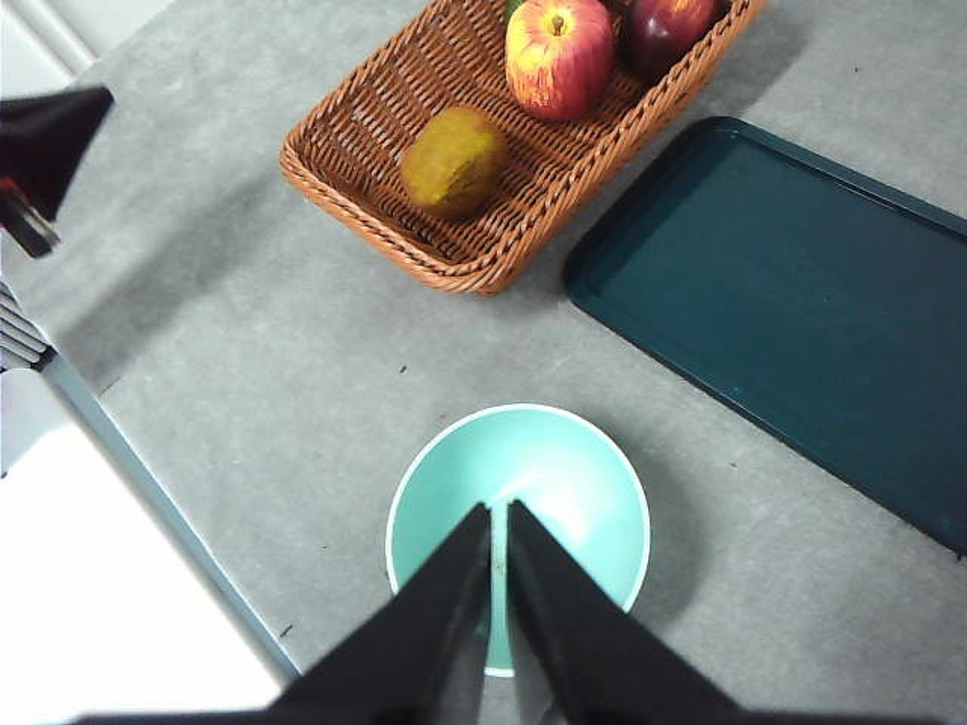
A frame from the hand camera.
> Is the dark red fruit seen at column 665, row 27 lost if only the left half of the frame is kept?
Yes
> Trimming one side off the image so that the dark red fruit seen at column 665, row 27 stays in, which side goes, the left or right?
Left
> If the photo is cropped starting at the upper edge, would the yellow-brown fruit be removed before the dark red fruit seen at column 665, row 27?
No
